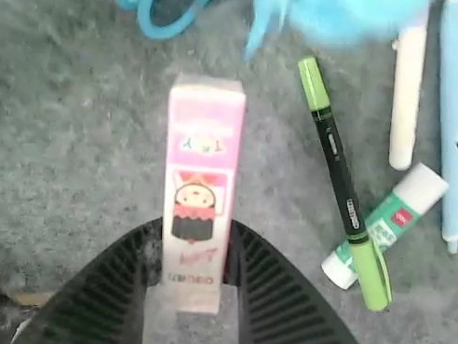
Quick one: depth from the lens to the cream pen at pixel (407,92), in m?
0.212m
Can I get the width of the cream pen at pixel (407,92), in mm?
13mm
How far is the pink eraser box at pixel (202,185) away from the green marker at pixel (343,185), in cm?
13.0cm
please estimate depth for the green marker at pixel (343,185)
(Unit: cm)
21.9cm
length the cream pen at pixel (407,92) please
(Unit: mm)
74mm
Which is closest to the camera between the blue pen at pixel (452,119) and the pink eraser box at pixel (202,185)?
The pink eraser box
